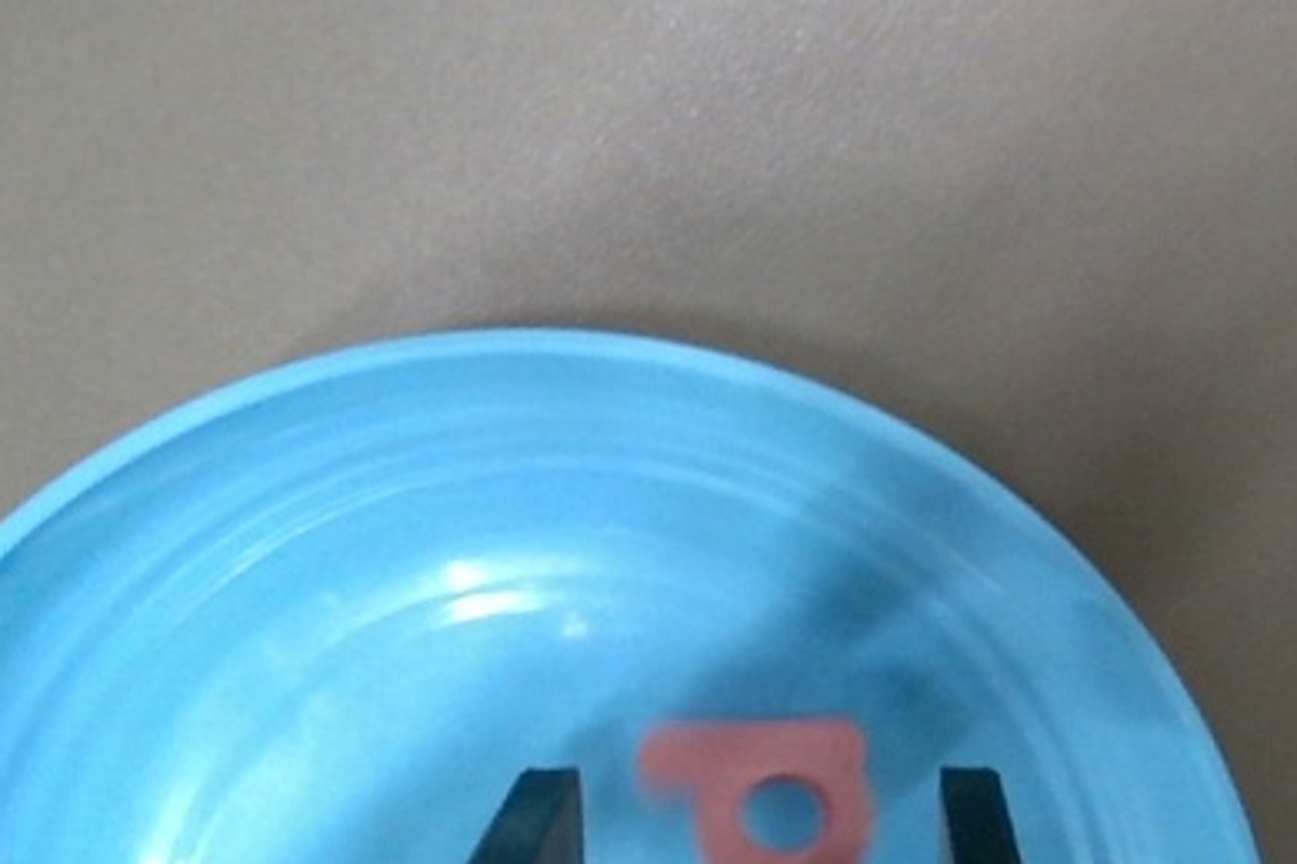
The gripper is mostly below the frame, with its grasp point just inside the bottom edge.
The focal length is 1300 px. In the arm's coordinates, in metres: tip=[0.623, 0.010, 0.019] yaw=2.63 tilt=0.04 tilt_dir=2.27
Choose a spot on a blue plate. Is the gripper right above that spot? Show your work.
Blue plate: at (221, 702)
Where the gripper would land: (759, 780)
Gap right in the picture ~ -0.075 m
Gap up in the picture ~ 0.012 m
Picture right, in the arm's axes = (cos(yaw), sin(yaw)) = (cos(2.63), sin(2.63)) = (-0.872, 0.490)
Picture up, in the arm's axes = (-sin(yaw), cos(yaw)) = (-0.490, -0.872)
Move = gap right * picture right + gap up * picture up = -0.075 * (-0.872, 0.490) + 0.012 * (-0.490, -0.872) = (0.060, -0.047) m
Target = tip + move = (0.623, 0.010) + (0.060, -0.047) = (0.683, -0.037) m
Distance to move = sqrt(0.060**2 + (-0.047)**2) = 0.076 m
Lined up (within 0.02 m)? 0.076 >= 0.02, so no
